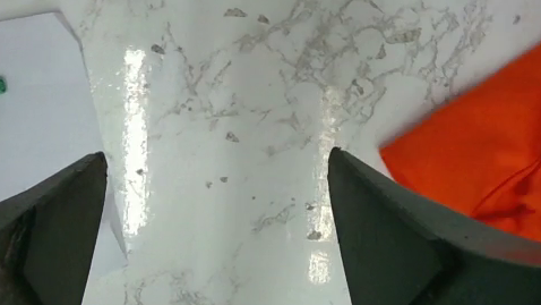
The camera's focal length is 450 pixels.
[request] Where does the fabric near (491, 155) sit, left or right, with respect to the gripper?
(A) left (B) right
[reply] B
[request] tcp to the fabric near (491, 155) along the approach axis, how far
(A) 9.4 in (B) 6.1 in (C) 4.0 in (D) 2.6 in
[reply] C
